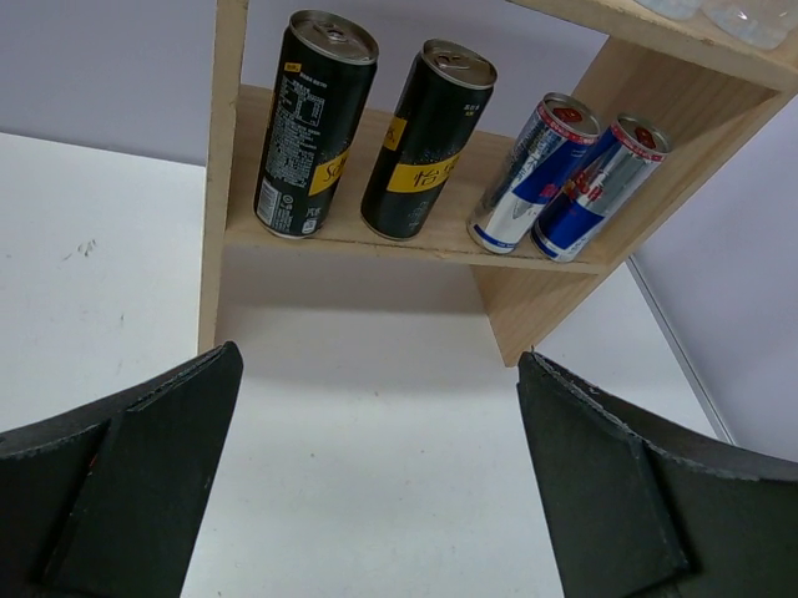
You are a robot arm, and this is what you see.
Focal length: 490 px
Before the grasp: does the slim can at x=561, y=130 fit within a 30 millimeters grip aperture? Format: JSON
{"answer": false}

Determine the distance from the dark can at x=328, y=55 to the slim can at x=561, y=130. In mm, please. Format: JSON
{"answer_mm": 177}

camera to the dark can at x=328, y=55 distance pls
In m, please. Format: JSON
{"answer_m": 0.267}

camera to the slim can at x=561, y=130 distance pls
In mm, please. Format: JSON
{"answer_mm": 350}

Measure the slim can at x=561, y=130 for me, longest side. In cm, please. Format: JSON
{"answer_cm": 13.9}

